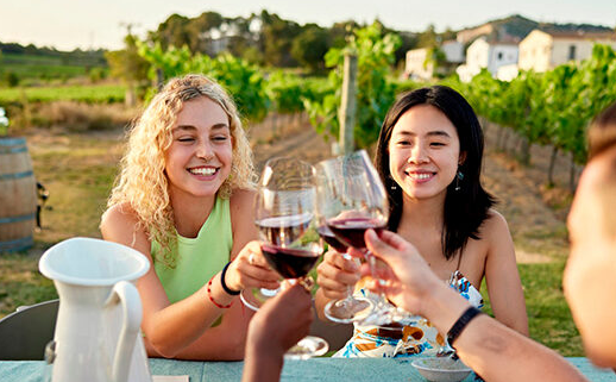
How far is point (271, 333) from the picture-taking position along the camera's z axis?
123cm

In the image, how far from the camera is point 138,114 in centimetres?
353

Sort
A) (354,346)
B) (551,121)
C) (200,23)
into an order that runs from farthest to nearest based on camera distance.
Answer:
(200,23) > (551,121) > (354,346)

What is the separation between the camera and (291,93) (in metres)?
19.9

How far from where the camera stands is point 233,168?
3.16 m

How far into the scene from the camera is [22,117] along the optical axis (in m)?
26.0

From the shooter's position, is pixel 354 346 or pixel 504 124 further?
pixel 504 124

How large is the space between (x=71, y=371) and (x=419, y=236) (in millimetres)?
1945

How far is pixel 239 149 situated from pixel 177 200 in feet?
1.29

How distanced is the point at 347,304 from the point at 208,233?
1178mm

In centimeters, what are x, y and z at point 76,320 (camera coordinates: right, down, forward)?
(-52, 29, 143)

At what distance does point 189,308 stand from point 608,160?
1.61 metres

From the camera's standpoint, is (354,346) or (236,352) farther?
(354,346)

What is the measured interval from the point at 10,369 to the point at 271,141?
21.3 m

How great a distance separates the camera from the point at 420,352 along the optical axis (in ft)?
8.90

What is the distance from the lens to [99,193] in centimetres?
1274

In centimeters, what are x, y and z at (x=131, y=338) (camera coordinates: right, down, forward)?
(-37, 31, 134)

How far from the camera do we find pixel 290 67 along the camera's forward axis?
70482mm

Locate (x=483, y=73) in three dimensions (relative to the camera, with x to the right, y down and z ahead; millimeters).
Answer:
(4852, -3250, 18138)

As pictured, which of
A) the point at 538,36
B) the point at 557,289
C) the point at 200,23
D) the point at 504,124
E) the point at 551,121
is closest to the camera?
the point at 557,289

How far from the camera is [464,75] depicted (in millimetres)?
61145

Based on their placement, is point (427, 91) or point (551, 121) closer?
point (427, 91)

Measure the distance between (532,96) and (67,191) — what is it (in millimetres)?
10586
